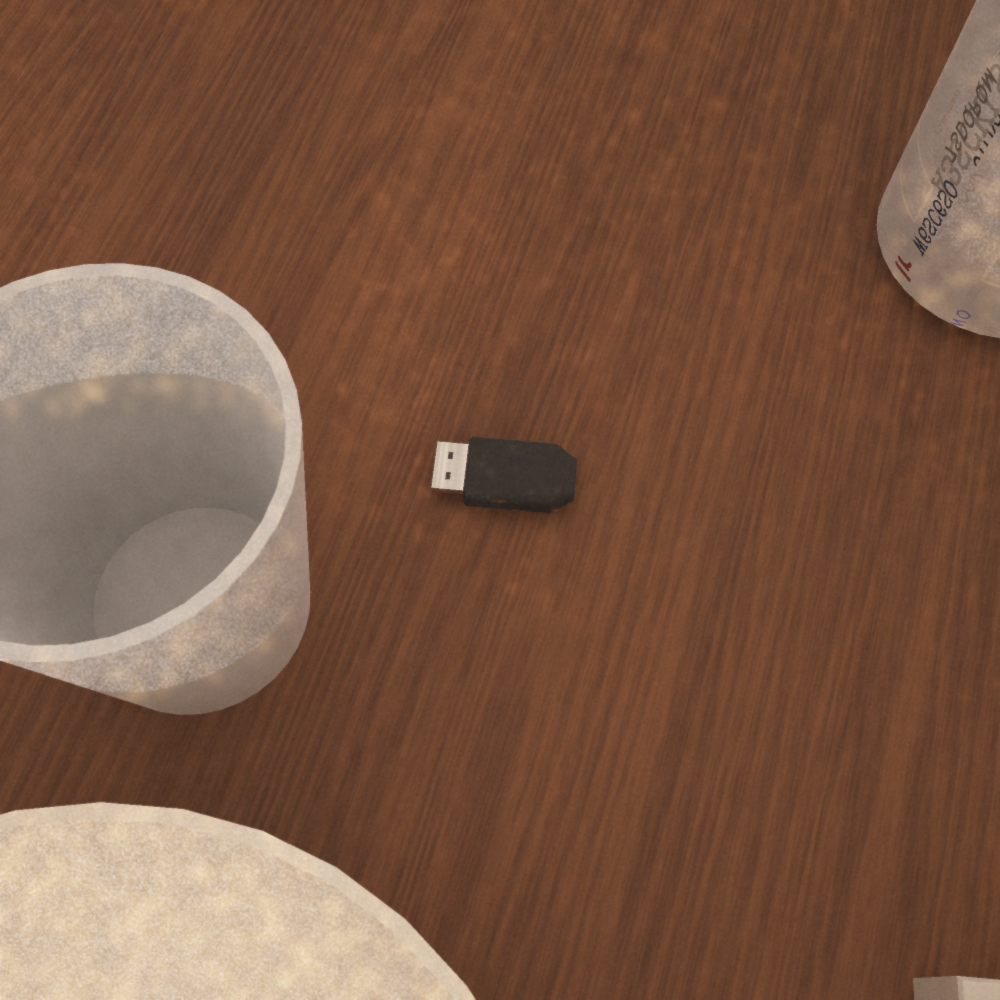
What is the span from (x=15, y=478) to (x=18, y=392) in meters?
0.022

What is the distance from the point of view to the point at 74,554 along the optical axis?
0.280 metres

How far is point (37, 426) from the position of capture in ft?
0.824

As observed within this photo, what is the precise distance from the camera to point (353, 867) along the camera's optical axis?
26.7 centimetres

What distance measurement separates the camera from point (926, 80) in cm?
36.9

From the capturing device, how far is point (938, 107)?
29.0 centimetres

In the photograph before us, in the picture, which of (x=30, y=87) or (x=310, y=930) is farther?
(x=30, y=87)

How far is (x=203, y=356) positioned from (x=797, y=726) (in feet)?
0.557

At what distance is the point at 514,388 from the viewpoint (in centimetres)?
32.1

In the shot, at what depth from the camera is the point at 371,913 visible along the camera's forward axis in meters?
0.207

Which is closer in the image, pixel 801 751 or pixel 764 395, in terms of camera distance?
pixel 801 751

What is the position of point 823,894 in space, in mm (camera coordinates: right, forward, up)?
(77, 265, -94)

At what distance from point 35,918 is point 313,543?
4.40 inches

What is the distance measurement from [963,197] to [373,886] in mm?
228

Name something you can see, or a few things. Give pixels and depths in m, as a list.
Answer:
- cup (148, 489): 0.289 m

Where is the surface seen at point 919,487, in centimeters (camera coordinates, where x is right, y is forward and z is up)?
(11.6, 30.8, 0.3)

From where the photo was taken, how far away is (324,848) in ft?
0.882

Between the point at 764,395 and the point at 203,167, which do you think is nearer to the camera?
the point at 764,395
